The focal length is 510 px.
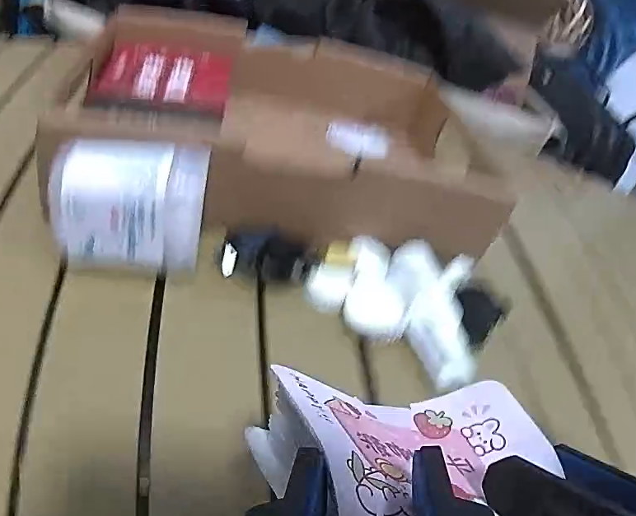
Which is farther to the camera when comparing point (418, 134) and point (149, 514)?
point (418, 134)

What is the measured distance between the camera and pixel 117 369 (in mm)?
228

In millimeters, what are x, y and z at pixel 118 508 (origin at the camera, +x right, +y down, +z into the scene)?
(-85, 99, 179)

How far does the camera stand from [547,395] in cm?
30.6

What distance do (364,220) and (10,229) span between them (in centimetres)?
22.6

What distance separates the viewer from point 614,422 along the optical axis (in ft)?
1.004

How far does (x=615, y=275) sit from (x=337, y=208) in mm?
338

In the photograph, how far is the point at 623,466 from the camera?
0.913 feet

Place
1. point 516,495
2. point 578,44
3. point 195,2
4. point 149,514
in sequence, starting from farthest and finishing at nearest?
point 578,44 → point 195,2 → point 149,514 → point 516,495

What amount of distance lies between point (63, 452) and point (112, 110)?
0.805 feet

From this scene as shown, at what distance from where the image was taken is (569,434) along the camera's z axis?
11.25 inches

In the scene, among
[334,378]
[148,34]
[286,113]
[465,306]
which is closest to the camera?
[334,378]

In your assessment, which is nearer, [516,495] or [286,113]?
[516,495]

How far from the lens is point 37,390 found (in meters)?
0.206

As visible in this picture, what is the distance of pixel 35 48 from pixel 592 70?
1010 millimetres

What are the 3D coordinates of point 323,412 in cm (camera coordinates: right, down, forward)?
(0.1, 4.3, 13.7)

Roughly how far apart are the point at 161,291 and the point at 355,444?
0.176 m

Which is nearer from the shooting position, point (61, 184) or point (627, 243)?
point (61, 184)

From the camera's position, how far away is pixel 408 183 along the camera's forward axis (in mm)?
311

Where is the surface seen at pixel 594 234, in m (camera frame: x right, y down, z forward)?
(0.312, -0.035, 0.518)

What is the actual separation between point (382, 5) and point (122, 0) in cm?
32.6

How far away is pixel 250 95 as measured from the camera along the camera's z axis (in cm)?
46.4

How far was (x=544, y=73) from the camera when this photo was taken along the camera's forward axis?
0.778 meters
